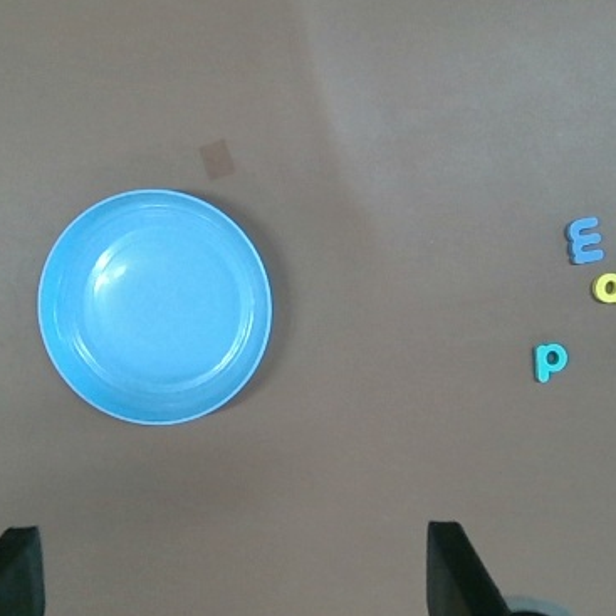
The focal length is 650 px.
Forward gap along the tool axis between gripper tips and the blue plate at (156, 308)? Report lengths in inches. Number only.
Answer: 15.8
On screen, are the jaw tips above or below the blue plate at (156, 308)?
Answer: below
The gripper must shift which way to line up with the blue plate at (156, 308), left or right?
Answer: left
